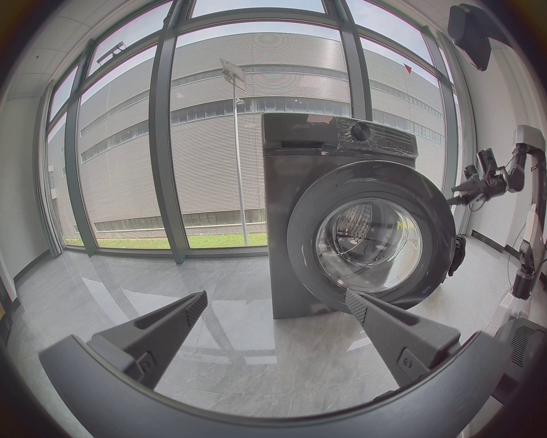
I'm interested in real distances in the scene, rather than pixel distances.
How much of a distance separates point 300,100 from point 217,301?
1.419 m

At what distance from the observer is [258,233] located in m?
1.205

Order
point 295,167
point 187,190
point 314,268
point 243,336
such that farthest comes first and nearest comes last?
point 187,190
point 243,336
point 314,268
point 295,167

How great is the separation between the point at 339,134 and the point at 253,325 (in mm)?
838

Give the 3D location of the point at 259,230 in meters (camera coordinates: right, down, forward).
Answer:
(-0.112, 0.097, 1.197)

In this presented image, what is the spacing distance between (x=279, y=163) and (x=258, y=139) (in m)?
0.703

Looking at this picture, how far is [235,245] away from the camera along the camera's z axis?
48.51 inches

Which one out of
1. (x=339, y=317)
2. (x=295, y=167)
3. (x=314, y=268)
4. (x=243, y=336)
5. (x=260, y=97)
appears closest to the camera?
(x=295, y=167)

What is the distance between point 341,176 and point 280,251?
299 millimetres

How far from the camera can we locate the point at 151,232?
114.7 centimetres

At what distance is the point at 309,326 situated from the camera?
58.9cm

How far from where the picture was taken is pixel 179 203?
107.7 centimetres

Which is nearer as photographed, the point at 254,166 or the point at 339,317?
the point at 339,317

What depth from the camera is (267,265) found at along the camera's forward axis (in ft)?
3.537

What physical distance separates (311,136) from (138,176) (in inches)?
55.21

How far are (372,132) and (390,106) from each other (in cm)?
106.3

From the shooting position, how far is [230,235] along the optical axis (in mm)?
1200

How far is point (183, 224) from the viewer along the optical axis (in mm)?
1139

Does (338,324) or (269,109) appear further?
(269,109)

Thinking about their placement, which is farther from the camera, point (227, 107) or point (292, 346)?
point (227, 107)

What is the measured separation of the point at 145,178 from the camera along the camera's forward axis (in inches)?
38.65

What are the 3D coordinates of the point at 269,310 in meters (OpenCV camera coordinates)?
(-0.020, 0.476, 0.693)

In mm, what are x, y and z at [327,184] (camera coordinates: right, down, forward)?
(151, -94, 392)
